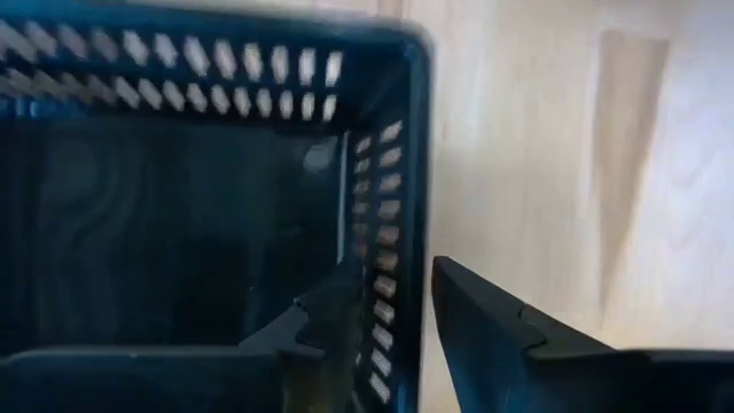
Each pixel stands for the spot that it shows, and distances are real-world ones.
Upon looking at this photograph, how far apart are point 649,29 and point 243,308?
0.199 meters

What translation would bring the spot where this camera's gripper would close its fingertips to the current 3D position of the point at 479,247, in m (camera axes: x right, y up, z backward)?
(0.033, 0.004, -0.036)

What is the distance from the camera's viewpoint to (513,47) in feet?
0.482

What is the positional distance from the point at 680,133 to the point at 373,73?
145mm

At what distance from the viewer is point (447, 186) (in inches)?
5.64

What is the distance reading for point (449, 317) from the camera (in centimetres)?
9.0

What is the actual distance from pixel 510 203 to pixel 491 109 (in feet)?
0.124

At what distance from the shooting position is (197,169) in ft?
0.421

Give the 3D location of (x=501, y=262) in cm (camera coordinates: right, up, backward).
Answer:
(5.2, -2.1, -14.7)

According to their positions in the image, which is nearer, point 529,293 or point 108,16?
point 108,16

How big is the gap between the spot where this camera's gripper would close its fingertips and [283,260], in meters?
0.047

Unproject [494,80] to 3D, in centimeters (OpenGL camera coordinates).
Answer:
(4.9, 5.1, -14.6)

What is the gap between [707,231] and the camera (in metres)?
0.160

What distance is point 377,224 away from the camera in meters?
0.109

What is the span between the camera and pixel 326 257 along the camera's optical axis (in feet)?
0.445

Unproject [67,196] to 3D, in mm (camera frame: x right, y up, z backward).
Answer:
(-101, 4, -122)

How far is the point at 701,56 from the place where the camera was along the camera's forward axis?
6.27 inches

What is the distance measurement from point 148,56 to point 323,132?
0.059 metres

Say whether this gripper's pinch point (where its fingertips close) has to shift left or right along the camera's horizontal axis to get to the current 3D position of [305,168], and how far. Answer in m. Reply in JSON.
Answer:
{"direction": "left", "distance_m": 0.033}

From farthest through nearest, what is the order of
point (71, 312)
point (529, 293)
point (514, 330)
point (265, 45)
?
point (529, 293)
point (71, 312)
point (265, 45)
point (514, 330)

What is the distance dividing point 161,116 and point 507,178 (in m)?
0.129

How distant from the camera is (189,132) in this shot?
0.128m

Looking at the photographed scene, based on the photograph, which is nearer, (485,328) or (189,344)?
(485,328)

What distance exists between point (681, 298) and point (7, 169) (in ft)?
0.855

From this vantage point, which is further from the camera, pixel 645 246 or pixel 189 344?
pixel 645 246

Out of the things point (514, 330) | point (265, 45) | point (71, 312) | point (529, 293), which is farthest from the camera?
point (529, 293)

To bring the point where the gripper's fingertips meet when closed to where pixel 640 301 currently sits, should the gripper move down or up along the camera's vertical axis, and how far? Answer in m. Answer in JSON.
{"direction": "down", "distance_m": 0.020}
